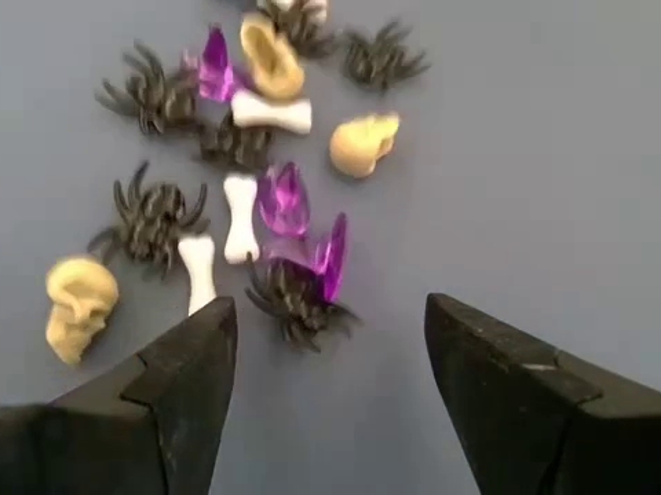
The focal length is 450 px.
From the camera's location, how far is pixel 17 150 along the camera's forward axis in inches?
4.59

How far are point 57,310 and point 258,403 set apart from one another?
0.052 metres

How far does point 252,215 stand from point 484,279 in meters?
0.069

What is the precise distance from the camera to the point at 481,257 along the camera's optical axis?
0.137 meters

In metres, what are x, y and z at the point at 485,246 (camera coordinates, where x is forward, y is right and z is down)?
(0.138, 0.046, 0.000)

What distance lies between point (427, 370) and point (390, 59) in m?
0.102

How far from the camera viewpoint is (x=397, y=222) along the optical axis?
0.135 metres

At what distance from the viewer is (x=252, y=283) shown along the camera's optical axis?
4.67 inches

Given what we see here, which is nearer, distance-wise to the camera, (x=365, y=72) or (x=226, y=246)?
(x=226, y=246)

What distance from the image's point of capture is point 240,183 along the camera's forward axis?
12.4cm

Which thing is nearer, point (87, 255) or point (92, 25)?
point (87, 255)

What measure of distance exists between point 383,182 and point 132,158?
0.244ft

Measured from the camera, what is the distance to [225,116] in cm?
13.3

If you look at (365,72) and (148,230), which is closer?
(148,230)

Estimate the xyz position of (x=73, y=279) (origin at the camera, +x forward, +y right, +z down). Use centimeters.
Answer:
(9.8, -6.0, 0.7)

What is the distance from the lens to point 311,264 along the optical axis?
12.1cm

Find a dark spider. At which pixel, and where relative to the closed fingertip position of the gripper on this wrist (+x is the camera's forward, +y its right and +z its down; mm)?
(295, 296), offset (7, -9, -6)

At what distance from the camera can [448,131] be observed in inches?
5.95
